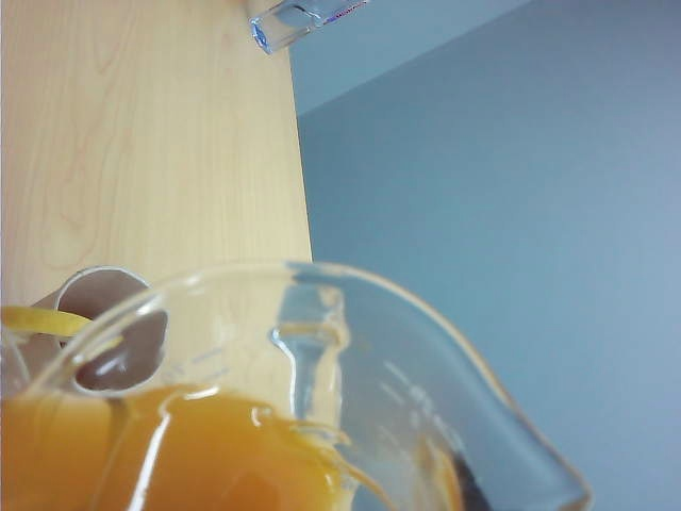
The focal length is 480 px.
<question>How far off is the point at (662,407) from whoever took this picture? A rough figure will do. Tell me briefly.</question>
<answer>Estimated at 1.2 metres.</answer>
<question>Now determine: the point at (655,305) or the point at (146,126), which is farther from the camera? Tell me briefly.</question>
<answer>The point at (655,305), by depth.</answer>
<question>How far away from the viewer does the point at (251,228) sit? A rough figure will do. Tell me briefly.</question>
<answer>Estimated at 0.6 metres.</answer>
